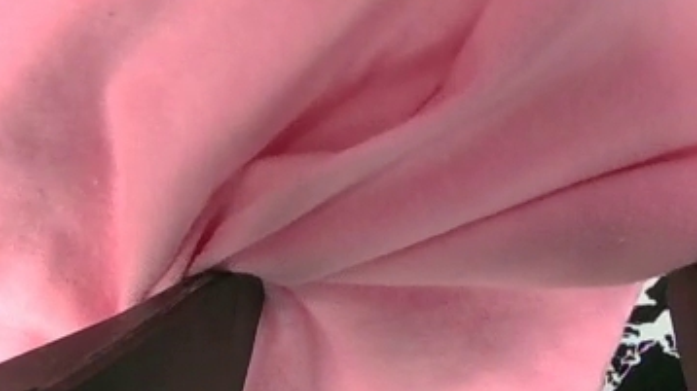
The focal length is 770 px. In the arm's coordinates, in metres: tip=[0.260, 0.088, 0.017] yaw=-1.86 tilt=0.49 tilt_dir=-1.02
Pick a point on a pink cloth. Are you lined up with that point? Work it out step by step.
Pink cloth: at (464, 14)
Going straight down, the gripper lands at: (448, 269)
Offset right in the image ≈ 0.004 m
Offset up in the image ≈ 0.050 m
Image right, in the arm's axes = (cos(yaw), sin(yaw)) = (cos(-1.86), sin(-1.86)) = (-0.285, -0.958)
Image up, in the arm's axes = (-sin(yaw), cos(yaw)) = (0.958, -0.285)
Move = offset right * image right + offset up * image up = 0.004 * (-0.285, -0.958) + 0.050 * (0.958, -0.285) = (0.047, -0.018) m
Target = tip + move = (0.260, 0.088) + (0.047, -0.018) = (0.307, 0.070) m
Distance to move = sqrt(0.047^2 + (-0.018)^2) = 0.050 m
Lined up (within 0.02 m)? 0.050 >= 0.02, so no
